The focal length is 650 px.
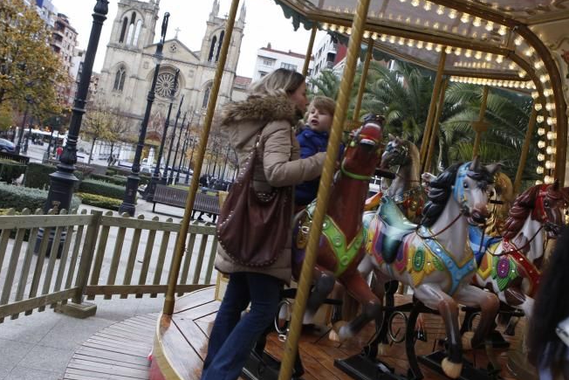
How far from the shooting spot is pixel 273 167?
3.14 m

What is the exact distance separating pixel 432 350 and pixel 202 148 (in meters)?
2.65

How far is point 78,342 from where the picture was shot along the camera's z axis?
580cm

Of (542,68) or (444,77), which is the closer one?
(542,68)

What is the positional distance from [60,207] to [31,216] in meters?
3.41

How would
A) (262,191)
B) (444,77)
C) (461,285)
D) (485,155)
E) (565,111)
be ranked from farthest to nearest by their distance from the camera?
(485,155)
(444,77)
(565,111)
(461,285)
(262,191)

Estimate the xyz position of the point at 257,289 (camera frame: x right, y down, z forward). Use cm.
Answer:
(-13, 49, 327)

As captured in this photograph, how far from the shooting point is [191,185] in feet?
17.3

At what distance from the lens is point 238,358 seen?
3.32 metres

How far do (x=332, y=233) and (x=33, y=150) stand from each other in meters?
53.7

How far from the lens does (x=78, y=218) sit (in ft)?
20.8

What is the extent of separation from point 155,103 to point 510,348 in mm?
75361

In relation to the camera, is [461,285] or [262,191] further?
[461,285]

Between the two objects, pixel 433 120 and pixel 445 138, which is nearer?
pixel 433 120

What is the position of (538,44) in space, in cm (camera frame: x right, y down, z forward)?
(285, -162, 703)

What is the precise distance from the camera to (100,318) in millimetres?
6680

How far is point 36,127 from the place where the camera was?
7740 cm

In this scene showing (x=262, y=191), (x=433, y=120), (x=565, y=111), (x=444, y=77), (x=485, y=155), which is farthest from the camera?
(x=485, y=155)

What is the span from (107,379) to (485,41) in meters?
6.10

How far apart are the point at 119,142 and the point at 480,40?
5999 centimetres

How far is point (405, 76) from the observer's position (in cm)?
2043

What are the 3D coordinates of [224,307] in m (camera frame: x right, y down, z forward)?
(-0.31, 0.62, 3.51)

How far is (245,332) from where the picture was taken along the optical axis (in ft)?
10.7
